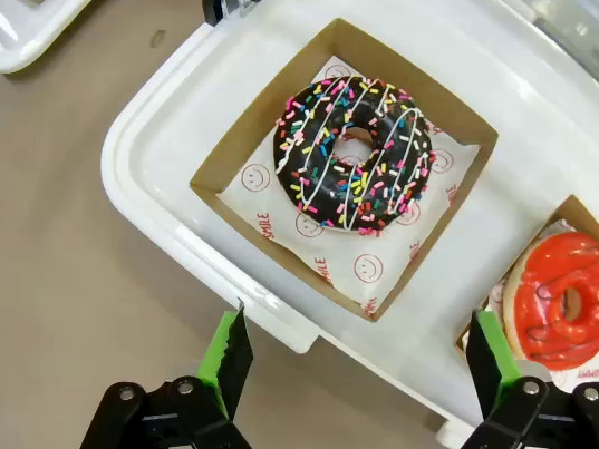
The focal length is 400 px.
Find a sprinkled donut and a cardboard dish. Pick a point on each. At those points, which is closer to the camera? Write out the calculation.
Sprinkled donut: at (367, 194), depth ≈ 21.6 cm
Cardboard dish: at (340, 38), depth ≈ 24.3 cm
Depths: 21.6 < 24.3
Closer: sprinkled donut
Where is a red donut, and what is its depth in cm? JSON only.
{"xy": [558, 332], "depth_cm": 22.1}
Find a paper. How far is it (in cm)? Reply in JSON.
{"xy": [360, 265], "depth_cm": 23.2}
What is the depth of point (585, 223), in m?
0.243
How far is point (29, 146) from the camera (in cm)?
23.3
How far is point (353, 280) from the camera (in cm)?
23.0
